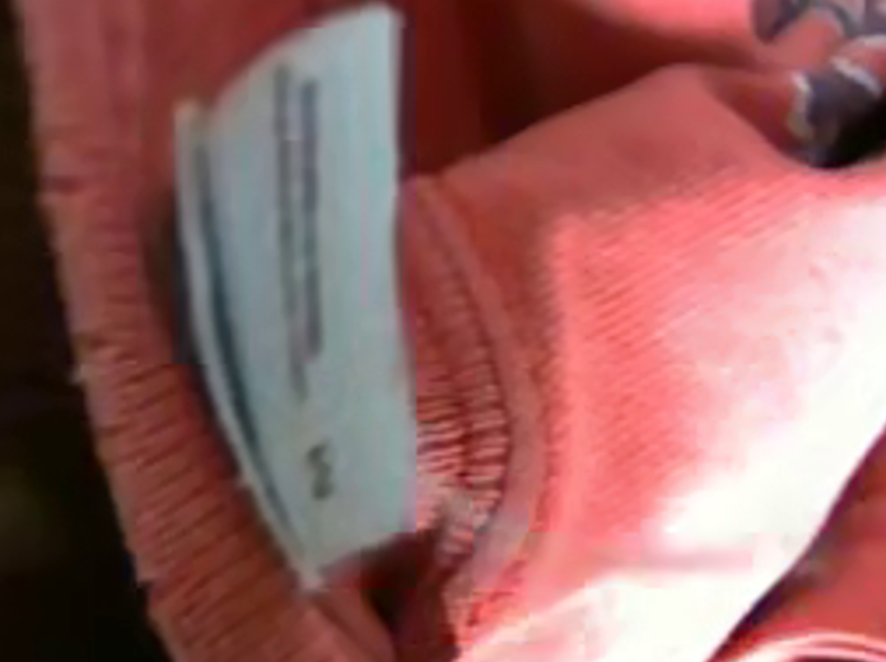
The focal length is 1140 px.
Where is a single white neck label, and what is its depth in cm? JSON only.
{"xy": [306, 292], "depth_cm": 8.1}
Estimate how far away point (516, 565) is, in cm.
9.2
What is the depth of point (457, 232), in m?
0.091
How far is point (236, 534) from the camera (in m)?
0.084
